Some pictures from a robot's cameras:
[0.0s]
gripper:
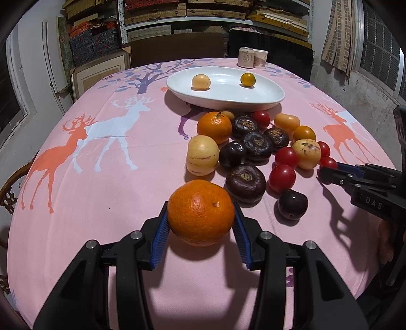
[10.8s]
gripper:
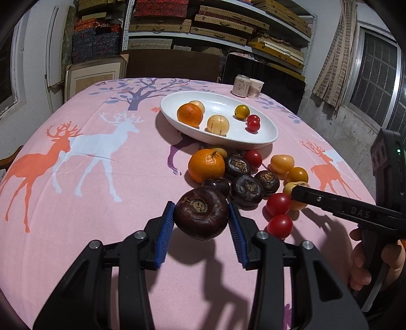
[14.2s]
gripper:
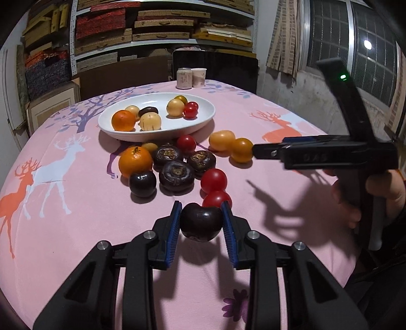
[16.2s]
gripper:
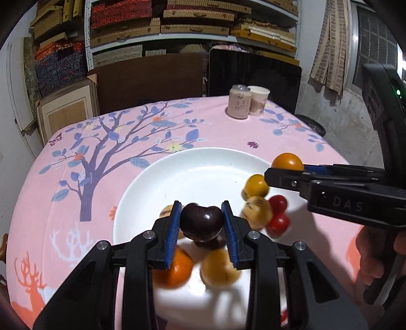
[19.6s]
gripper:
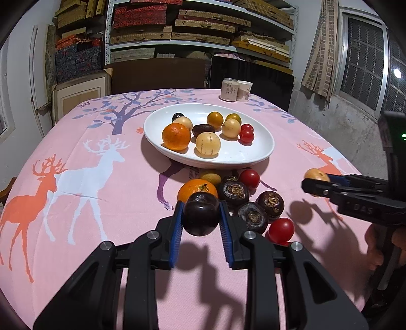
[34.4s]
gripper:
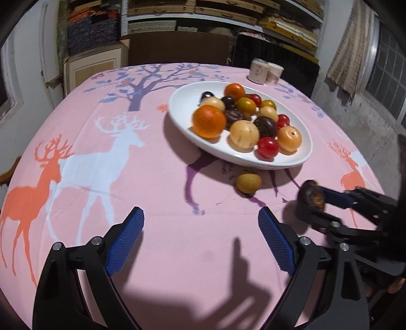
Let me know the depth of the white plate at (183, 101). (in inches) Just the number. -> 10.1
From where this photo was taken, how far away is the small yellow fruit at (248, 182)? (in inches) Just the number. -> 6.6
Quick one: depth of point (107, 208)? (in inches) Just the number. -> 5.5
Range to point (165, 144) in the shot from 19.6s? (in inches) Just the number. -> 9.5
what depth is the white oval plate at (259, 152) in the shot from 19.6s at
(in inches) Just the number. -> 11.0
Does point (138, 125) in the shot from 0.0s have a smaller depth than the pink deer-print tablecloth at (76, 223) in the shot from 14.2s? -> no
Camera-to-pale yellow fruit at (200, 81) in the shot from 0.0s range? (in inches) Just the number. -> 11.7
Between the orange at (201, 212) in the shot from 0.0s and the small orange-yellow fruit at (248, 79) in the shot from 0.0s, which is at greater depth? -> small orange-yellow fruit
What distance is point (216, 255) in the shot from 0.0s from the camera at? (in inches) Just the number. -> 4.5
